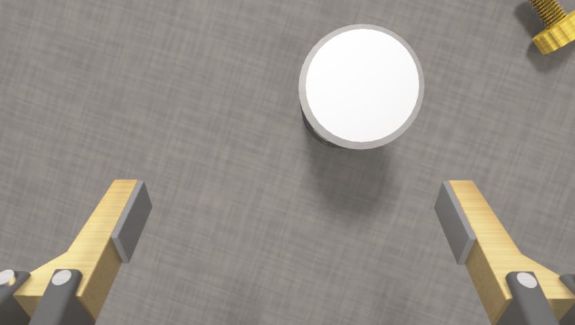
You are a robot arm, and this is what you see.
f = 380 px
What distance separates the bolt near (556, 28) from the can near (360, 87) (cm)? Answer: 18.6
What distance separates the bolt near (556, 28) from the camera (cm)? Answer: 27.4
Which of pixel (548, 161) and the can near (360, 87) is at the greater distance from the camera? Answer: pixel (548, 161)
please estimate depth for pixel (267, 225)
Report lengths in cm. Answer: 32.4
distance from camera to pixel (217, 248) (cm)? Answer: 32.7
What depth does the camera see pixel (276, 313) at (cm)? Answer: 32.7
